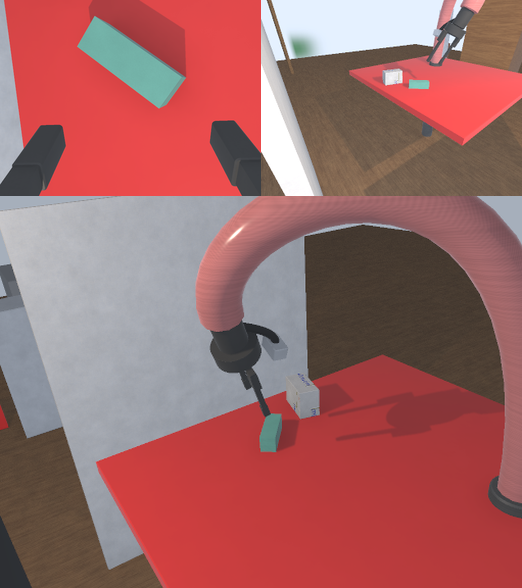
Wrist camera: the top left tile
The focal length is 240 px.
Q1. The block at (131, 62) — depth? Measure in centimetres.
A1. 19.9 centimetres

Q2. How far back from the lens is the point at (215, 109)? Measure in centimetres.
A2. 21.0 centimetres

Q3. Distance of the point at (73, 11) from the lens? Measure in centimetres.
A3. 25.0 centimetres

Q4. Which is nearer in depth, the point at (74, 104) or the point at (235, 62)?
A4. The point at (235, 62)

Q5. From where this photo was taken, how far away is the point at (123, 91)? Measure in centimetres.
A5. 23.8 centimetres

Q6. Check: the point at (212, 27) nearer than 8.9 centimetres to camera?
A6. No

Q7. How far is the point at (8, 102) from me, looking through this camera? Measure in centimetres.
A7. 71.2 centimetres

